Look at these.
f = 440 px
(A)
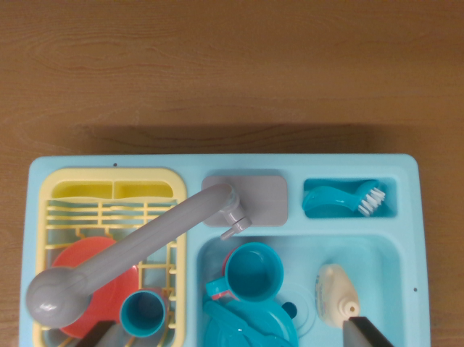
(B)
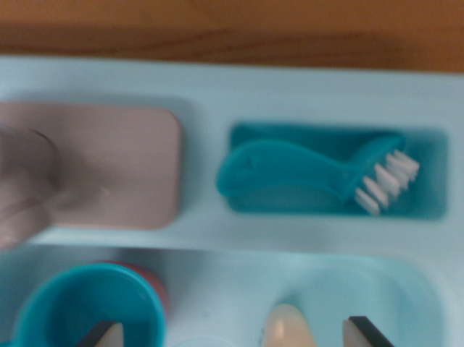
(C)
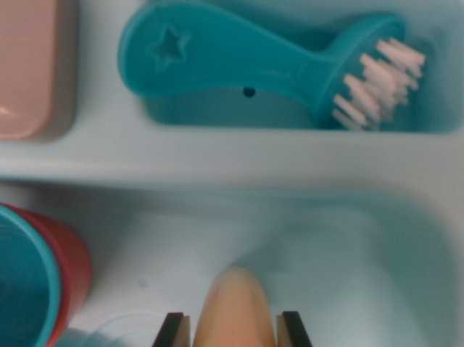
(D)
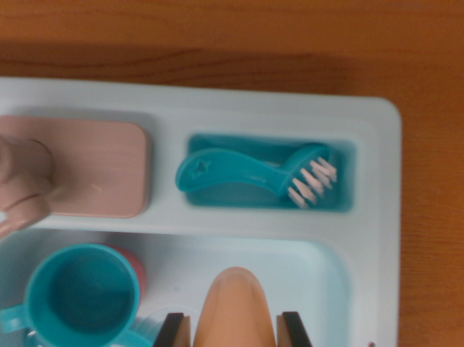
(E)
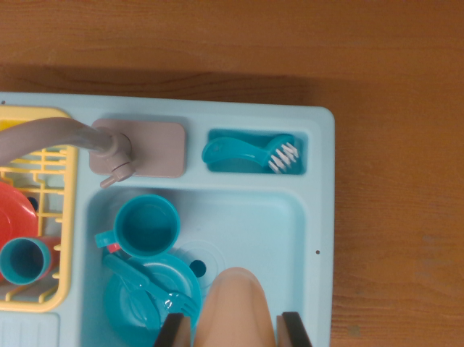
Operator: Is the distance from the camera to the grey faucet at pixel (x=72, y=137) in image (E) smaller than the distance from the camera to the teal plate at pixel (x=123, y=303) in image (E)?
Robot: yes
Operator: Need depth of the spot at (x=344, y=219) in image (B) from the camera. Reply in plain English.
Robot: The z-distance from the camera to the spot at (x=344, y=219) in image (B) is 7 inches.
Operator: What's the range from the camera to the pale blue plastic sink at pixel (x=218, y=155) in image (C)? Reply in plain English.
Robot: From the lens, the pale blue plastic sink at pixel (x=218, y=155) in image (C) is about 5 inches away.
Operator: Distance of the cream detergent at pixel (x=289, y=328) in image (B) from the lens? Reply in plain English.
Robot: The distance between the camera and the cream detergent at pixel (x=289, y=328) in image (B) comes out to 8 inches.
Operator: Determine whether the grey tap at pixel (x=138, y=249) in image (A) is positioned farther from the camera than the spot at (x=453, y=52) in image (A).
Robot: no
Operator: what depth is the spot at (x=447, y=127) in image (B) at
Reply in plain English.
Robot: The distance between the camera and the spot at (x=447, y=127) in image (B) comes out to 7 inches.
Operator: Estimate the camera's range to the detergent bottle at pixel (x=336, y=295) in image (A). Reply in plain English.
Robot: The photo places the detergent bottle at pixel (x=336, y=295) in image (A) at a depth of 16 inches.
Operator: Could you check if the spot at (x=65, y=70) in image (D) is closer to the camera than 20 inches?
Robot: yes
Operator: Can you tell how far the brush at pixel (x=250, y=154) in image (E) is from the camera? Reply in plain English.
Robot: In camera coordinates, the brush at pixel (x=250, y=154) in image (E) has a depth of 16 inches.
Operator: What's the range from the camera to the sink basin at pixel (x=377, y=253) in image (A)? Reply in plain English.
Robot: By my estimate, the sink basin at pixel (x=377, y=253) in image (A) is 19 inches from the camera.
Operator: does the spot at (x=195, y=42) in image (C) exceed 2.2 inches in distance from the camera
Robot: yes
